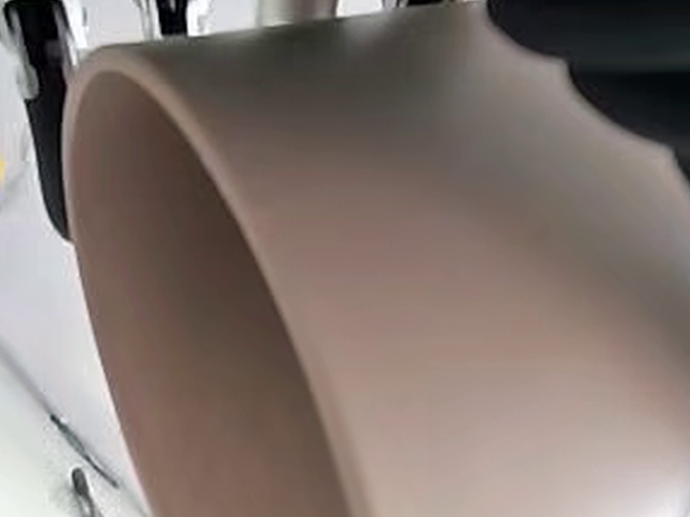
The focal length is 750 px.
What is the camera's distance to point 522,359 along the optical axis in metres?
0.084

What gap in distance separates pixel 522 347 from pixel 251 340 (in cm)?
8.0

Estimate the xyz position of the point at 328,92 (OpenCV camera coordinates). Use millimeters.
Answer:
(-2, -21, 94)

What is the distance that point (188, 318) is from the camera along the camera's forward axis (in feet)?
0.499

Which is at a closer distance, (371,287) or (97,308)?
(371,287)

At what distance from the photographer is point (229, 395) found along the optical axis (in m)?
0.153

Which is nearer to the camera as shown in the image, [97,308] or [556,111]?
[556,111]

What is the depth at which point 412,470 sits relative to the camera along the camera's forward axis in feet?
0.246

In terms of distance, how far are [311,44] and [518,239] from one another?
3.9 centimetres

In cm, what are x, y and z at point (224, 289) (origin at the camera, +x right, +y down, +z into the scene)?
(-2.5, 0.7, 15.3)

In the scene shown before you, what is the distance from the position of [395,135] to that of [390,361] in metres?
0.028

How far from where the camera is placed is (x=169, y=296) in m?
0.150

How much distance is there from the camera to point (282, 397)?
15.3 centimetres

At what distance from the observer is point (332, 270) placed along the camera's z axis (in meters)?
0.078

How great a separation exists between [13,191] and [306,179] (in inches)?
27.74

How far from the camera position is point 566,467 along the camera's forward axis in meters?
0.084

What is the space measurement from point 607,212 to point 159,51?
0.061m

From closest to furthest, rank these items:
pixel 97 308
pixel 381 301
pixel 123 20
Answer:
pixel 381 301, pixel 97 308, pixel 123 20

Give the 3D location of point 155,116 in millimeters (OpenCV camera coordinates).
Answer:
(-32, -24, 122)

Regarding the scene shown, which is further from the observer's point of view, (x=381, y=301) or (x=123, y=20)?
(x=123, y=20)

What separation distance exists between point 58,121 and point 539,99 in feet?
0.297

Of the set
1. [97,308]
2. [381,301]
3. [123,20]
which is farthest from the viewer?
[123,20]

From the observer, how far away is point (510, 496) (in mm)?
80
